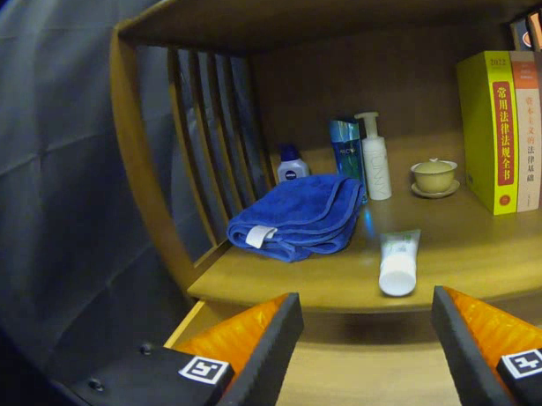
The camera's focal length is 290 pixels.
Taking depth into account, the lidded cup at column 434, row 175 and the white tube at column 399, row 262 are 0.246 metres apart.
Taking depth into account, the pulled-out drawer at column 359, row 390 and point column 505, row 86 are 0.476 metres apart.
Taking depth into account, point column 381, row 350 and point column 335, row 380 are 0.075 metres apart.
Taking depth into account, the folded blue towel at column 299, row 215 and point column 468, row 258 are 0.224 metres apart.
